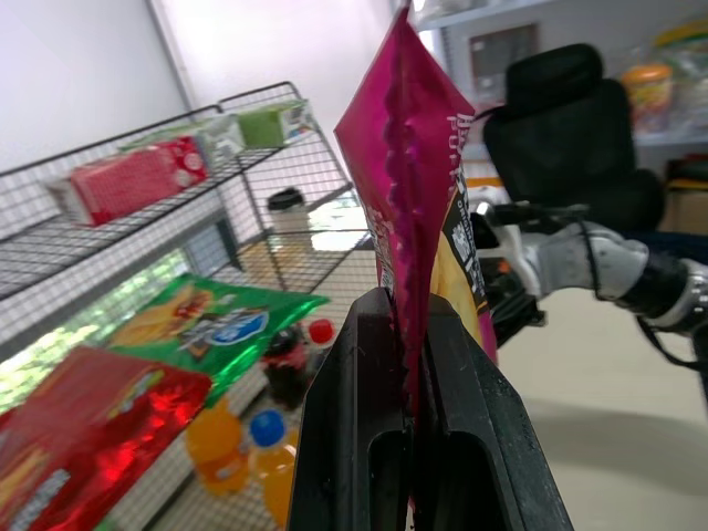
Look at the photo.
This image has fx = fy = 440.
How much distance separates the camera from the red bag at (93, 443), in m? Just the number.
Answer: 0.264
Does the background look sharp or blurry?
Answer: Somewhat blurry
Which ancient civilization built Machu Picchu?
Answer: The Inca
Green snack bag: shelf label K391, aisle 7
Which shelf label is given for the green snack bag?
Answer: The green snack bag's shelf label is K391.
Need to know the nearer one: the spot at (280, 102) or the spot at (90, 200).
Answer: spot at (90, 200)
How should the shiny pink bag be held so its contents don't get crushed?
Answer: Gently, by its sealed edge
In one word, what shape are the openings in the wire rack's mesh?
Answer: Rectangular
